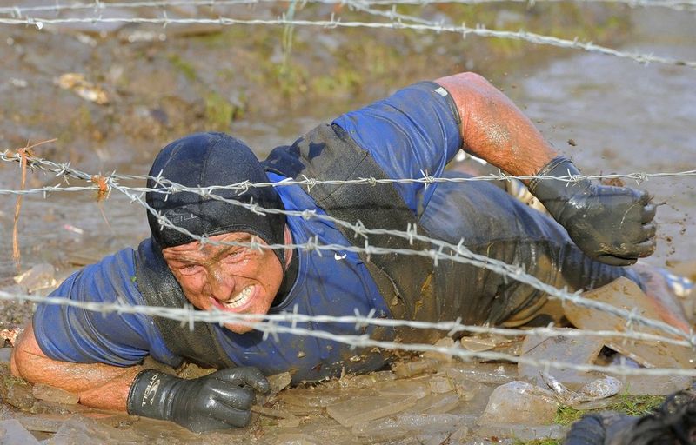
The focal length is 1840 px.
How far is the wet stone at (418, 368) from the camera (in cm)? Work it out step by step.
Endpoints: (392, 372), (438, 363)
Physical span ≈ 23.0 cm
Apparent span = √((438 - 392)² + (372 - 363)²) = 47 px
Distance from the camera = focal length × physical span / apparent span = 1840 × 23.0 / 47 = 900.4 cm
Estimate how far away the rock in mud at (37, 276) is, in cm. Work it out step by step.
Endpoints: (14, 282), (55, 271)
Physical span ≈ 24.8 cm
Apparent span = √((55 - 14)² + (282 - 271)²) = 42 px
Distance from the camera = focal length × physical span / apparent span = 1840 × 24.8 / 42 = 1086.5 cm
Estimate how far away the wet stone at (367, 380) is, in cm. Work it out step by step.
Endpoints: (340, 386), (395, 375)
Physical span ≈ 27.4 cm
Apparent span = √((395 - 340)² + (386 - 375)²) = 56 px
Distance from the camera = focal length × physical span / apparent span = 1840 × 27.4 / 56 = 900.3 cm
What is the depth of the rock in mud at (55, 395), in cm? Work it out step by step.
Endpoints: (31, 390), (79, 401)
Physical span ≈ 22.2 cm
Apparent span = √((79 - 31)² + (401 - 390)²) = 49 px
Distance from the camera = focal length × physical span / apparent span = 1840 × 22.2 / 49 = 833.6 cm
